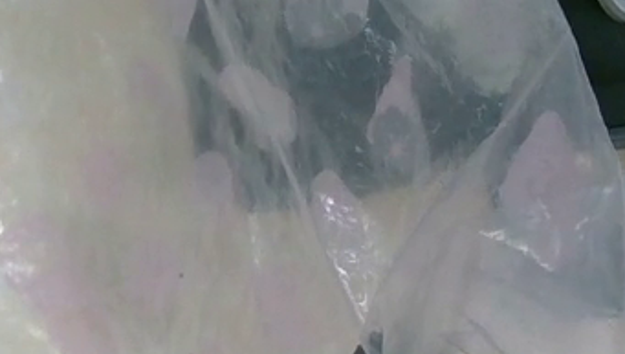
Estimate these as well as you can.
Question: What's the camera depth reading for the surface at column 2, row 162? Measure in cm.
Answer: 31.5

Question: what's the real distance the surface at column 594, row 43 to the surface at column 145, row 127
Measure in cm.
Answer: 16.0

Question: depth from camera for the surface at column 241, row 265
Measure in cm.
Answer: 28.0

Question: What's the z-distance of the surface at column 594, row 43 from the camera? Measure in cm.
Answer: 24.4

